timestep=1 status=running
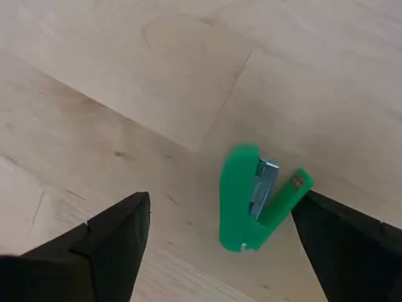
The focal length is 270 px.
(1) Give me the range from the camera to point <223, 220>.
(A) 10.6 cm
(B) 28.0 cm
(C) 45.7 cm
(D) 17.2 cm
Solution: A
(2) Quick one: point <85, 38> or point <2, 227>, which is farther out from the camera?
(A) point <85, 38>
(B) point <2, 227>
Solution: B
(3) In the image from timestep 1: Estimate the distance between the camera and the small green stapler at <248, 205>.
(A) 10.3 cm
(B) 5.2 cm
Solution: A
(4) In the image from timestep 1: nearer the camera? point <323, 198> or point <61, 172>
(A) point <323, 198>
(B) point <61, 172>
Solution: A
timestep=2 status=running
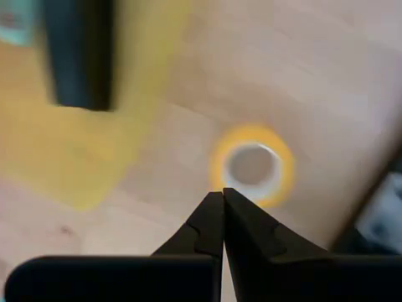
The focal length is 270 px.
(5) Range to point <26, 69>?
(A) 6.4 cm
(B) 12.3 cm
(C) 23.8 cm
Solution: C
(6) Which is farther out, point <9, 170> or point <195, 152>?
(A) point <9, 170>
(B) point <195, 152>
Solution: A
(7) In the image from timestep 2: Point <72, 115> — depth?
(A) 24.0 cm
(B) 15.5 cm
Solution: A
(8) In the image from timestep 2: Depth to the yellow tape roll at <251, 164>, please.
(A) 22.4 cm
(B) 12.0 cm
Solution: A
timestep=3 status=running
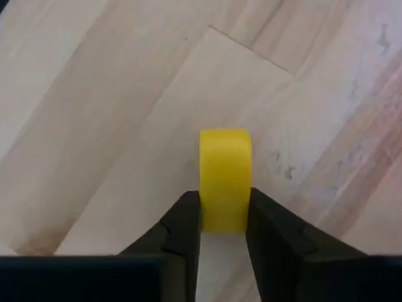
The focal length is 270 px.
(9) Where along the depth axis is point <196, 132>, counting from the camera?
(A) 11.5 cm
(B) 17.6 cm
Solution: A
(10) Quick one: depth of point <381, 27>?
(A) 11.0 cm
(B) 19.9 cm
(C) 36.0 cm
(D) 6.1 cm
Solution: A
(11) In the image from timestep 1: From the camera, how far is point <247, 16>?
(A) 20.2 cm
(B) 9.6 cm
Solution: B
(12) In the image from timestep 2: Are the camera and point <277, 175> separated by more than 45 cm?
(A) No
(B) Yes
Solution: A
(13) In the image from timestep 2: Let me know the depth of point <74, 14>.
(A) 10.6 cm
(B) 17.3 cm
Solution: B
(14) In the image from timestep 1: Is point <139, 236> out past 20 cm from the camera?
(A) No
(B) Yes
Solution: A
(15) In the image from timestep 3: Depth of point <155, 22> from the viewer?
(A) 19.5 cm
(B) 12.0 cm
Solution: B
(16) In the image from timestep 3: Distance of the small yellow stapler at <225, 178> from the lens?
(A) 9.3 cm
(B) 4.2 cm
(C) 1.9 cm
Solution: A
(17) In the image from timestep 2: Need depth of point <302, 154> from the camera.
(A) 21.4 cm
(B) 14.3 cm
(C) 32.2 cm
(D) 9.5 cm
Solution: A
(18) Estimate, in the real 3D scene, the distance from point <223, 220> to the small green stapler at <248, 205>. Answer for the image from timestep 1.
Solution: 1.2 cm.
